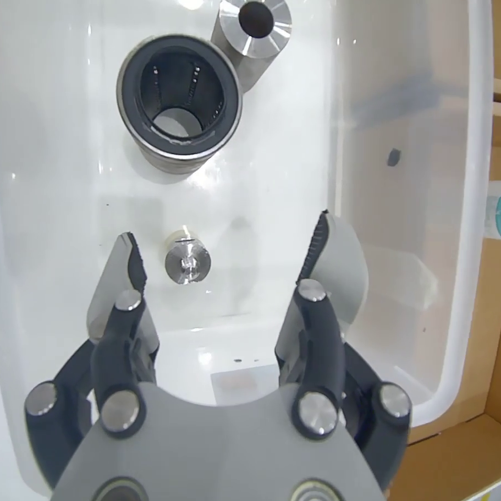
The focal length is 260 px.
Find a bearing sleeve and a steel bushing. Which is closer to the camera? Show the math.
Bearing sleeve: pixel (179, 102), depth ≈ 15.9 cm
Steel bushing: pixel (255, 23), depth ≈ 13.0 cm
Compare the depths: 13.0 < 15.9
Closer: steel bushing
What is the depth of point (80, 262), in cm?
15.5
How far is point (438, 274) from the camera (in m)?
0.125
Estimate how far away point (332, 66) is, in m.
0.188
